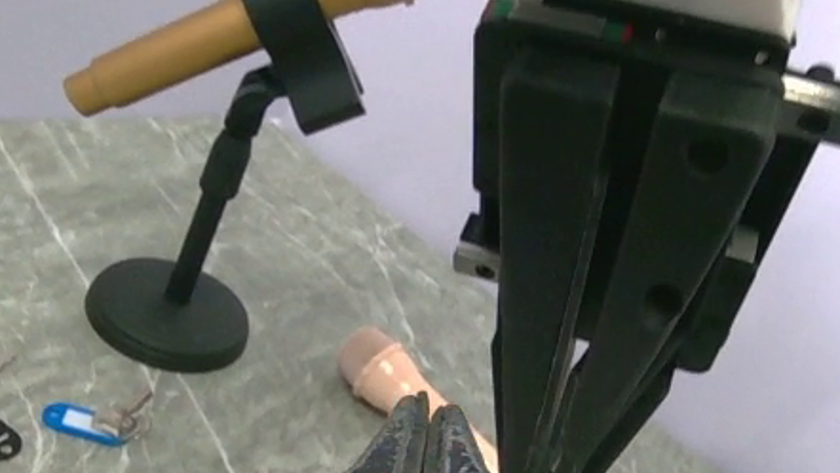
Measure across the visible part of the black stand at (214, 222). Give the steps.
True size ≈ 24.9 cm
Opposite edges: (149, 364), (317, 4)
Apparent size = √((317 - 149)² + (364 - 4)²) = 397 px
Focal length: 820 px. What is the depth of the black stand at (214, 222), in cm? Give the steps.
Distance from the camera = focal length × true size / apparent size = 820 × 24.9 / 397 = 51.4 cm
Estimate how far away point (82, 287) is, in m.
0.562
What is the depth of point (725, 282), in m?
0.199
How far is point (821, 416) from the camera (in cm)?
76.6
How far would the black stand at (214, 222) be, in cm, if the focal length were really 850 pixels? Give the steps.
Distance from the camera = focal length × true size / apparent size = 850 × 24.9 / 397 = 53.3 cm
